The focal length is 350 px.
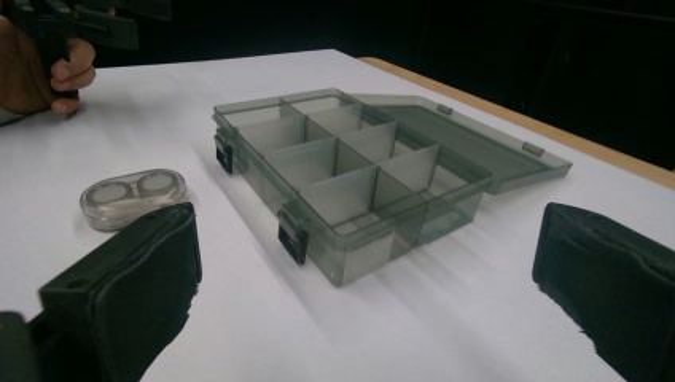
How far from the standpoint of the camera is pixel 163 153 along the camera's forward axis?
0.310 meters

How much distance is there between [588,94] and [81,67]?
1.367 metres

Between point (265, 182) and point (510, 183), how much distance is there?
0.186 meters

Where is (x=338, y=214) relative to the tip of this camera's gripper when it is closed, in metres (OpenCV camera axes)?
(-0.008, 0.009, 0.124)

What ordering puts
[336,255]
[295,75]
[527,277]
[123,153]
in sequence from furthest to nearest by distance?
1. [295,75]
2. [123,153]
3. [527,277]
4. [336,255]

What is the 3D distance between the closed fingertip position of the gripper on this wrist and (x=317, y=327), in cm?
9.4

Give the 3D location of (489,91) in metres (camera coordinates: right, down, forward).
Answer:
(0.616, -0.401, 1.391)

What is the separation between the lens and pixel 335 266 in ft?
0.626

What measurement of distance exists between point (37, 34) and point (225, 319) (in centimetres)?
26.2

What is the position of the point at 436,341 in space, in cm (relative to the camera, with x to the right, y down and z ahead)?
(5.1, 7.7, 17.6)

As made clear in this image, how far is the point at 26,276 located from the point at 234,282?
4.51 inches

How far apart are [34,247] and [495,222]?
310 mm

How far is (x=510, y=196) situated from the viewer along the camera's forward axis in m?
0.292

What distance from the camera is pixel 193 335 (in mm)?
169

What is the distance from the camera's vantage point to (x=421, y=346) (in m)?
0.173

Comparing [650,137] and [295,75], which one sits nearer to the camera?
[295,75]

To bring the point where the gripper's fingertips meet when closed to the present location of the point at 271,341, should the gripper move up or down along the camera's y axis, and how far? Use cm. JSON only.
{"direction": "down", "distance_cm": 6.8}

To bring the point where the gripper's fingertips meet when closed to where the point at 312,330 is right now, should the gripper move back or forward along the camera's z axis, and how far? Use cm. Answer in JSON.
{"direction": "forward", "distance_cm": 6.4}

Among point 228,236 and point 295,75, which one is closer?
point 228,236

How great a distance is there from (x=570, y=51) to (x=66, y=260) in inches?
56.50

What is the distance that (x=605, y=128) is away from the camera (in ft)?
3.704

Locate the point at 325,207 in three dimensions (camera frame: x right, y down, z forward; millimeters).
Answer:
(-7, 11, 224)

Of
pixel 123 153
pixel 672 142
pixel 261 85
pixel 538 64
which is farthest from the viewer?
pixel 538 64

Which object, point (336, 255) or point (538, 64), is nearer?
point (336, 255)

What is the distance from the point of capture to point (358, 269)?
0.199 m

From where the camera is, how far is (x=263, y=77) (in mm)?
506

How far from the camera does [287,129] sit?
29.4 cm
